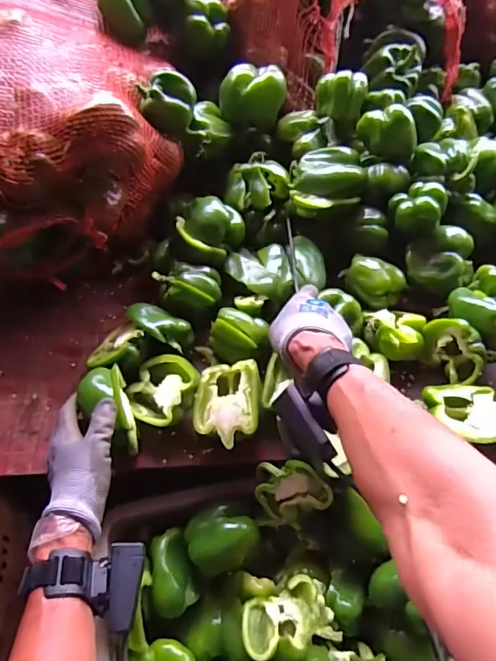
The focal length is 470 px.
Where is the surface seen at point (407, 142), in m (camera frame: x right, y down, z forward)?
(0.214, -0.253, 0.632)

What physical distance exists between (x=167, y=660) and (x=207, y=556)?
0.104 m

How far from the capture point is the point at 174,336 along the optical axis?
1.897 ft

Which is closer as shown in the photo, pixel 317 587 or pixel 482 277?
pixel 317 587

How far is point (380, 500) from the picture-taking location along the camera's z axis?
30.1 cm

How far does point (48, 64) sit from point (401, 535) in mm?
640

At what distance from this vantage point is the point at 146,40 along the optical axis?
725 mm

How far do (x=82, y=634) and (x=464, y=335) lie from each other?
48.4 centimetres

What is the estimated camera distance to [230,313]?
0.576m

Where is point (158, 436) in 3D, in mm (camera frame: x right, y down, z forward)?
(-104, 124, 549)

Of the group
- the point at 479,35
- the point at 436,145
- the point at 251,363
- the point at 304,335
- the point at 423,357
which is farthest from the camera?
the point at 479,35

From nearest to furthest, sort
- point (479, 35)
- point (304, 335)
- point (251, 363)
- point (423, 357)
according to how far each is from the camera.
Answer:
point (304, 335), point (251, 363), point (423, 357), point (479, 35)

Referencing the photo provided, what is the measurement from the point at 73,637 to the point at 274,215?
522 mm

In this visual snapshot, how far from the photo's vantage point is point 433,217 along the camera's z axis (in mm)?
605

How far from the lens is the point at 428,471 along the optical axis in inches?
11.14

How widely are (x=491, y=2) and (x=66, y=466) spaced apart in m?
1.074

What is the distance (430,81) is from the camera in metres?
0.817

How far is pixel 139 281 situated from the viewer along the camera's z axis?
0.688 metres

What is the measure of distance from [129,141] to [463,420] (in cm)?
49.7

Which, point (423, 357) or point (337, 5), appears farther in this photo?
point (337, 5)

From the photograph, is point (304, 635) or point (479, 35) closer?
point (304, 635)

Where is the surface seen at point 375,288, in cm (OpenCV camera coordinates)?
(16.5, -5.4, 61.0)

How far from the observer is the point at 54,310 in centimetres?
63.3
